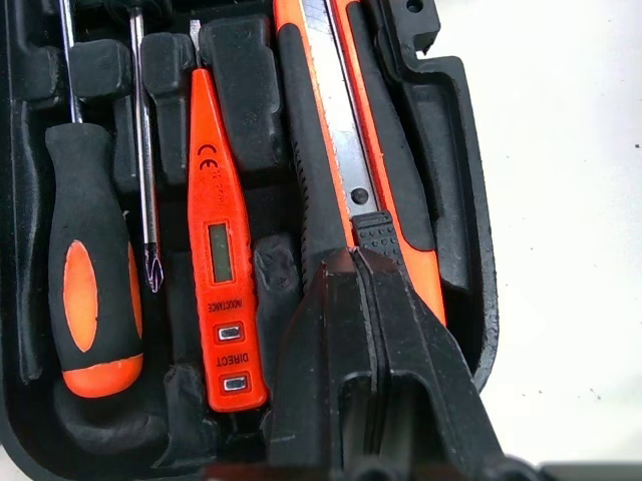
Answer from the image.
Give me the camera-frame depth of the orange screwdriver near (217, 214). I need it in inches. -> approx. 4.4 inches
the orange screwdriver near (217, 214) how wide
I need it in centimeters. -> approx. 1.6 centimeters
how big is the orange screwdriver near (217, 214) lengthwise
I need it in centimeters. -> approx. 11.8 centimeters
